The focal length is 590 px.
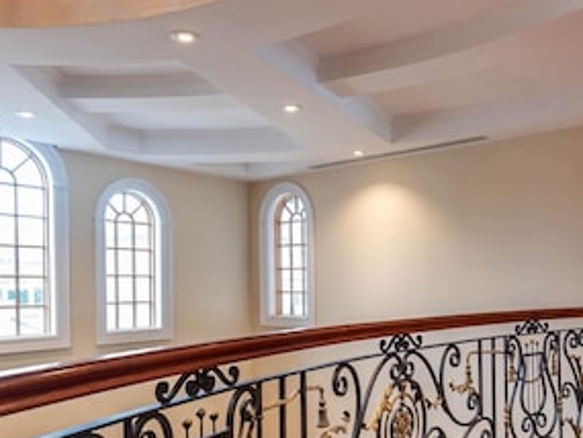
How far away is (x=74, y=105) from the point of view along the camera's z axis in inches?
172

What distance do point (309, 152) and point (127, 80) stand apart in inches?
63.0

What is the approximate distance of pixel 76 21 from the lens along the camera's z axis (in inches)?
110

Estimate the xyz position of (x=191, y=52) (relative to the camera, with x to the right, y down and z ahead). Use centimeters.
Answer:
(-47, -79, 307)

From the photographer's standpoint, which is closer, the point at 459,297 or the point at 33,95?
the point at 33,95

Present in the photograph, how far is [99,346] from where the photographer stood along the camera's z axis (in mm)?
5490

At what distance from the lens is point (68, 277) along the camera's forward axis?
537 cm

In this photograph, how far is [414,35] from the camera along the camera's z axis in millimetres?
3282

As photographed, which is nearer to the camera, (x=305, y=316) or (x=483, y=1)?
(x=483, y=1)

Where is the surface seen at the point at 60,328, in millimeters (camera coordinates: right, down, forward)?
(-1964, 971, 5263)

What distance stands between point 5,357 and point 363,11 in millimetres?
4023

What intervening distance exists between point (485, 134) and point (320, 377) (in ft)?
9.36

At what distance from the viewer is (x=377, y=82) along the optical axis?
3.57m

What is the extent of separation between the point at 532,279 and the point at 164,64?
2981 mm

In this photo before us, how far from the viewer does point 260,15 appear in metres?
2.64

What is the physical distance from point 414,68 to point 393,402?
6.28 feet

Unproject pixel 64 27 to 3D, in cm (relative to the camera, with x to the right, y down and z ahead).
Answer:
(-97, -81, 282)

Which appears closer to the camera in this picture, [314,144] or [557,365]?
[557,365]

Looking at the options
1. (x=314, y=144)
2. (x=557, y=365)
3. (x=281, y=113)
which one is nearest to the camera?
(x=557, y=365)

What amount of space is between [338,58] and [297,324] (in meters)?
3.35

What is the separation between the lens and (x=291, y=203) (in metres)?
6.52

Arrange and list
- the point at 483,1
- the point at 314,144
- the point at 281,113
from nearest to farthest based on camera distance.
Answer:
the point at 483,1 < the point at 281,113 < the point at 314,144

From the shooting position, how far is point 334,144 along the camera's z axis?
4.83 metres
